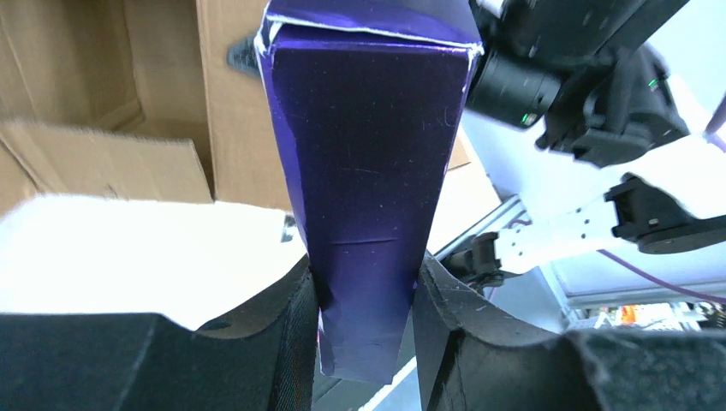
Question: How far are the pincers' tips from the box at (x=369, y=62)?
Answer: 93 mm

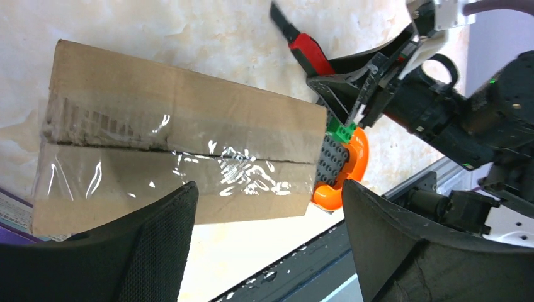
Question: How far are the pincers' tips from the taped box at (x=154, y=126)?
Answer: 71 mm

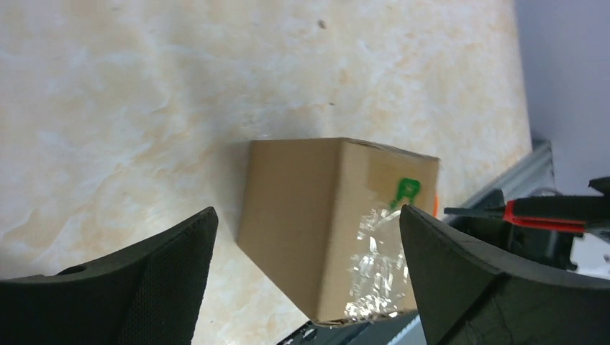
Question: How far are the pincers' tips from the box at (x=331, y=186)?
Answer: 48 mm

